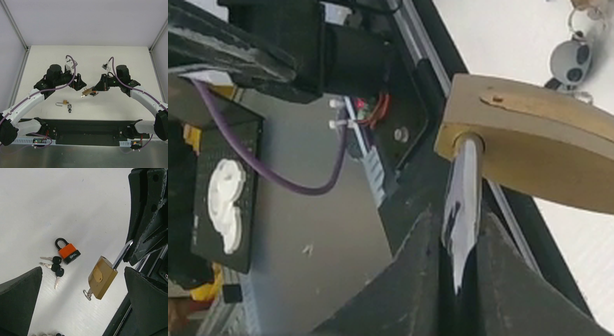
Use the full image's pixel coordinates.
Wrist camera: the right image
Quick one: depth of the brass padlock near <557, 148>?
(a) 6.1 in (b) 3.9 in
(a)
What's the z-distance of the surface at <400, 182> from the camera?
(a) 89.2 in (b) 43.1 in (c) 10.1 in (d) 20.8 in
(d)
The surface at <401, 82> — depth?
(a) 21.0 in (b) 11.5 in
(a)
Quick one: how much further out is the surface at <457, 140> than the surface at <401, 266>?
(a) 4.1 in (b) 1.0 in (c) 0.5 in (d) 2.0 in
(d)
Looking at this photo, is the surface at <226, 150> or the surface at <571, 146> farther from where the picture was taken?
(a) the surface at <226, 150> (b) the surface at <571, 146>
(a)
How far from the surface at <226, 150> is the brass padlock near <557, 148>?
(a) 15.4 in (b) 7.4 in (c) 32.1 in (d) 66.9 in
(c)
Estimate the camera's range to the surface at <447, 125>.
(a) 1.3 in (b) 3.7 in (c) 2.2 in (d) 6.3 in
(d)
